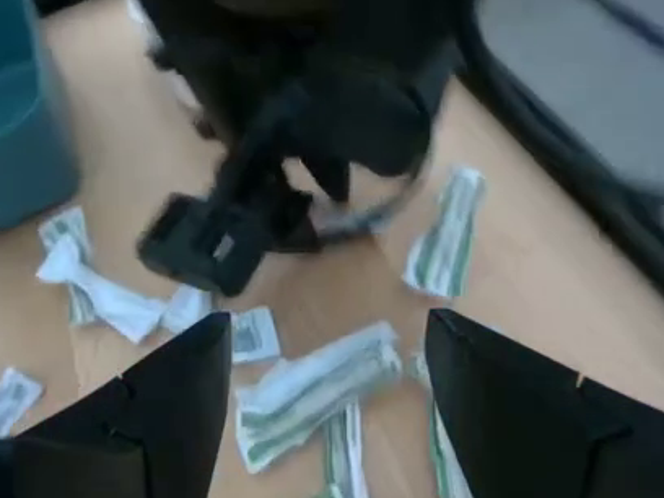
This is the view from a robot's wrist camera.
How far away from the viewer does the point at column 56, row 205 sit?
In camera coordinates, the point at column 56, row 205 has a depth of 350 mm.
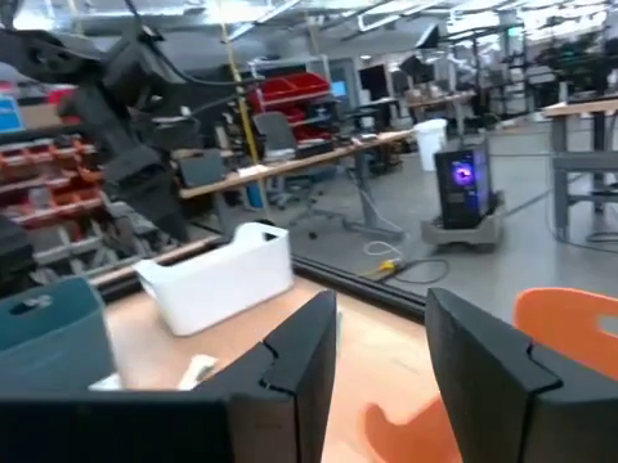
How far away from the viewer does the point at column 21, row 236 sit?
In camera coordinates, the point at column 21, row 236 has a depth of 647 mm.
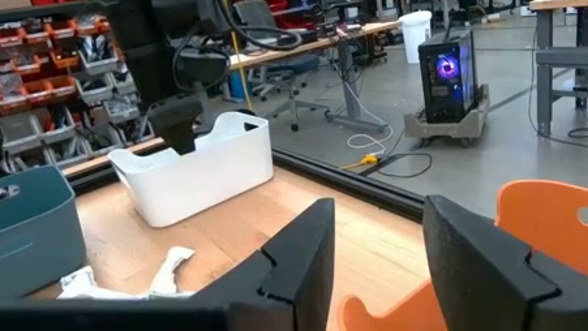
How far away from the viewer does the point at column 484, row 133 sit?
In camera coordinates, the point at column 484, row 133 has a depth of 3016 mm.
